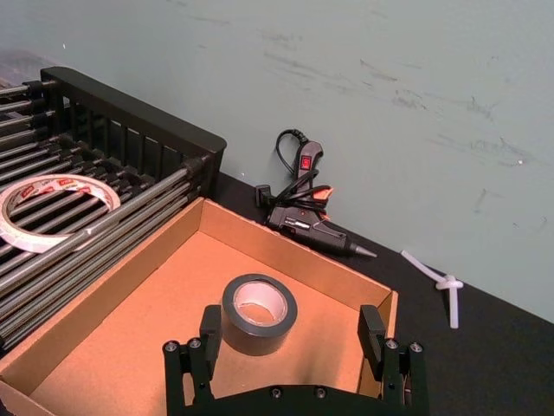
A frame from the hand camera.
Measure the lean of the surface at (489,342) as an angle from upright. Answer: 90 degrees
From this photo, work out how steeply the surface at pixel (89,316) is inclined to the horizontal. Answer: 89 degrees
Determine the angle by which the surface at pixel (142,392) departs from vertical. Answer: 90 degrees
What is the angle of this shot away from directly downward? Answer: 55 degrees
